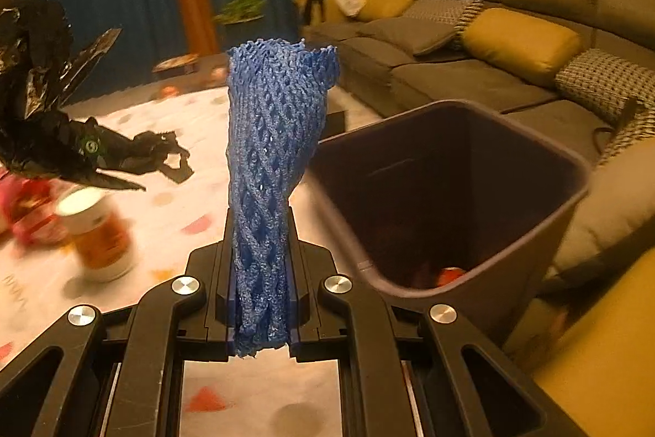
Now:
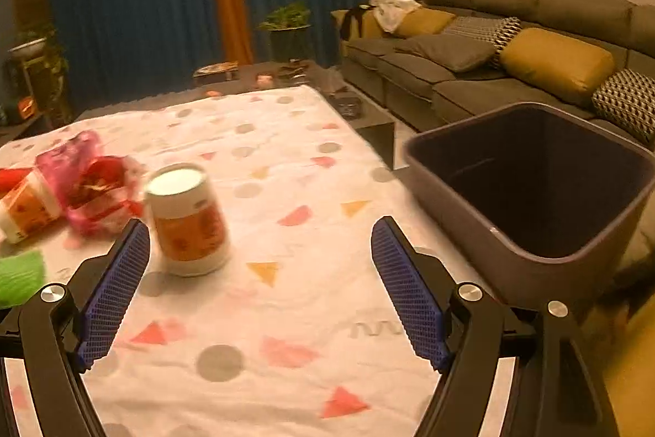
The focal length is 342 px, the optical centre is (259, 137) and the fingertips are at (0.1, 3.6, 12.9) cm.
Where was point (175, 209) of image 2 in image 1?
[79, 225]
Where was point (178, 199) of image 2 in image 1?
[79, 217]
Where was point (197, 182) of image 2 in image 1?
[95, 201]
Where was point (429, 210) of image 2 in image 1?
[325, 221]
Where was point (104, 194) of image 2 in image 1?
[35, 210]
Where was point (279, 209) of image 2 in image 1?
[186, 217]
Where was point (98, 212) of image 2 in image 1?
[32, 225]
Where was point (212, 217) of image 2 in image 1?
[113, 231]
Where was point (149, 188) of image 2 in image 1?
[59, 207]
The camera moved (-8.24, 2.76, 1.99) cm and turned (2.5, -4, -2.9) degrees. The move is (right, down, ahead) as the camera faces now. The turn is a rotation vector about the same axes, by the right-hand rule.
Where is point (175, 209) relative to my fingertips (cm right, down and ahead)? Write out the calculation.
Match in image 1: (79, 225)
Lens distortion: too large to triangulate
Depth by eye: about 25.6 cm
Right of the camera: about -6.5 cm
Down from the camera: about 5.6 cm
From the fingertips = (right, down, depth) - fingertips = (-6.5, 5.6, 25.6) - (0.1, 3.6, 12.9) = (-6.6, 2.0, 12.7) cm
Between the fingers? no
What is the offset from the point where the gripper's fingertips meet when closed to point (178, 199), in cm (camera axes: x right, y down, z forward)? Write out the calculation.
Match in image 1: (79, 217)
Lens distortion: too large to triangulate
Depth by eye: about 25.5 cm
Right of the camera: about -6.2 cm
Down from the camera: about 4.8 cm
From the fingertips = (right, down, depth) - fingertips = (-6.2, 4.8, 25.5) - (0.1, 3.6, 12.9) = (-6.3, 1.2, 12.6) cm
Between the fingers? no
